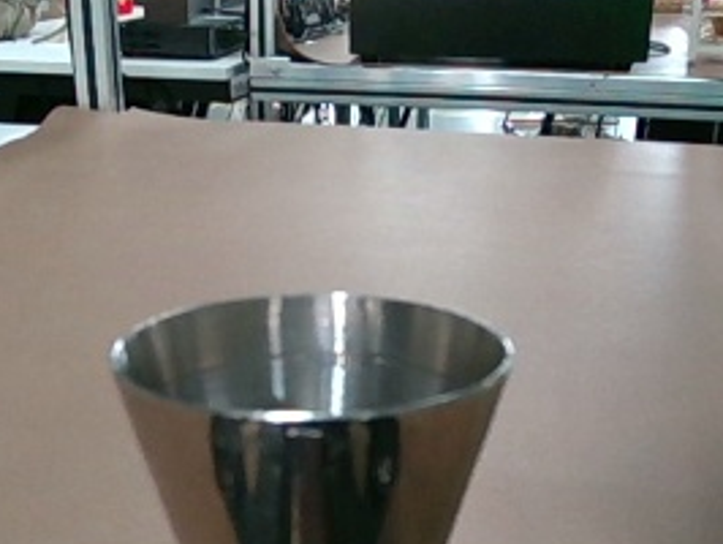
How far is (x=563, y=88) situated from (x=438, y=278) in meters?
1.087

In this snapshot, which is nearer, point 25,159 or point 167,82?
point 25,159

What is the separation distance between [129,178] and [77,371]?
0.423m

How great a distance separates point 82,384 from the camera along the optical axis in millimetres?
486

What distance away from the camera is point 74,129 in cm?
110.0

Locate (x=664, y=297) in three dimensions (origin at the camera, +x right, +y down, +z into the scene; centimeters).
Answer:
(17.9, 1.6, 61.9)

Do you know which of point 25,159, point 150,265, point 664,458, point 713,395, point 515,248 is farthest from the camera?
point 25,159

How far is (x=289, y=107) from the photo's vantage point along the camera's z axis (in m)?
1.785

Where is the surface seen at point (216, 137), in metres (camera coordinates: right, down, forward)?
(-0.145, -0.132, 1.073)

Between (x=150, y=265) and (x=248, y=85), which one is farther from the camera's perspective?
(x=248, y=85)

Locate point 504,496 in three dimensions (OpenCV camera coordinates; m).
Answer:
(0.054, 0.085, 0.390)

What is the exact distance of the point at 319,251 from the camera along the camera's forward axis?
27.49 inches

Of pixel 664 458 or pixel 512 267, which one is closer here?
pixel 664 458

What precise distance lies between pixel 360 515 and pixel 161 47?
5.985 feet

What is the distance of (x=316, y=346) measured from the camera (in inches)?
5.94

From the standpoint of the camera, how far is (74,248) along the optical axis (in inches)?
27.45

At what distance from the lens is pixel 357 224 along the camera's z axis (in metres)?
0.769

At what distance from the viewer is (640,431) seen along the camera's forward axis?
0.446m

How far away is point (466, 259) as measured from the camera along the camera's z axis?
0.689 m

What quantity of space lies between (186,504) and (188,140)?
0.974 meters

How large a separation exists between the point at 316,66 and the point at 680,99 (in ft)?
1.884

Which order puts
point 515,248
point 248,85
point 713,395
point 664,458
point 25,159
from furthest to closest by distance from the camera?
point 248,85 > point 25,159 > point 515,248 > point 713,395 > point 664,458

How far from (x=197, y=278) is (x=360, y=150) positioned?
0.413 meters
